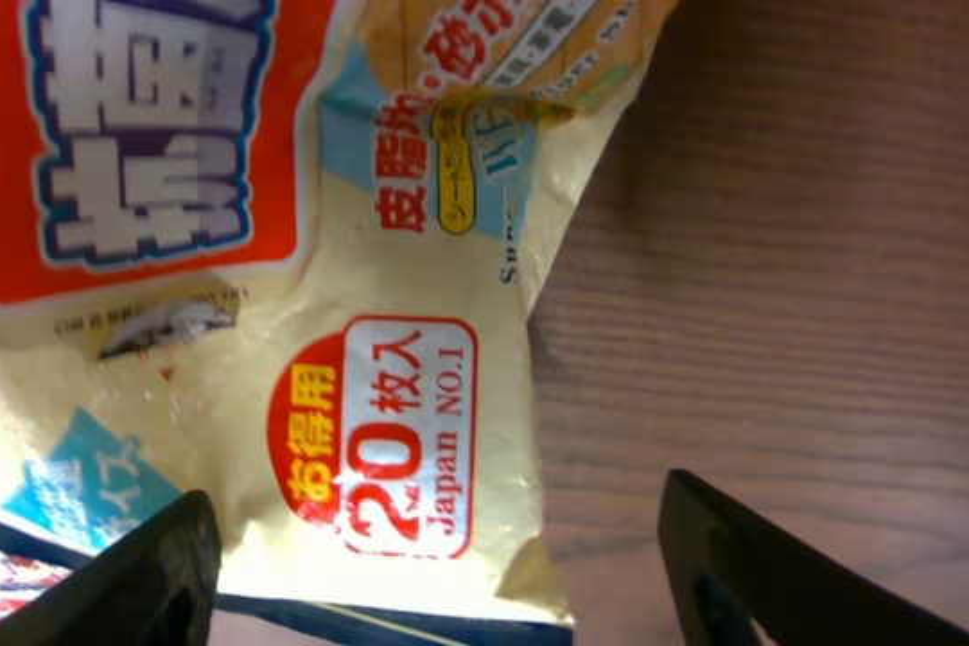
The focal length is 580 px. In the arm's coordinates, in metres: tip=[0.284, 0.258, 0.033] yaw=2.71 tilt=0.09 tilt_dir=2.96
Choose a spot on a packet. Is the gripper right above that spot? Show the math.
Packet: at (189, 296)
Where the gripper would land: (420, 534)
Offset right in the picture ≈ -0.033 m
Offset up in the picture ≈ 0.039 m
Picture right, in the arm's axes = (cos(yaw), sin(yaw)) = (cos(2.71), sin(2.71)) = (-0.908, 0.418)
Picture up, in the arm's axes = (-sin(yaw), cos(yaw)) = (-0.418, -0.908)
Move = offset right × picture right + offset up × picture up = -0.033 × (-0.908, 0.418) + 0.039 × (-0.418, -0.908) = (0.014, -0.049) m
New position = tip + move = (0.284, 0.258) + (0.014, -0.049) = (0.298, 0.209) m
Length of the move = √(0.014² + (-0.049)²) = 0.051 m
Lined up (within 0.02 m)? 0.051 ≥ 0.02, so no
